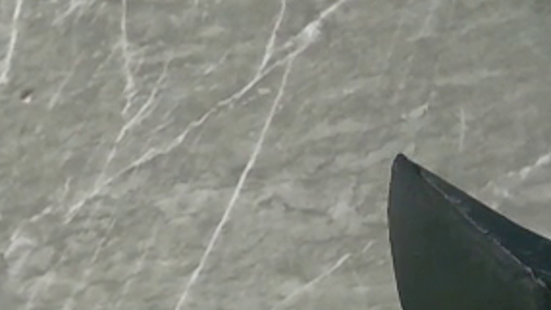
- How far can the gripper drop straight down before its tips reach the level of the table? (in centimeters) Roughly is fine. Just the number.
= 29
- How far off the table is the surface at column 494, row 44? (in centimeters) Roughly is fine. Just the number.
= 0
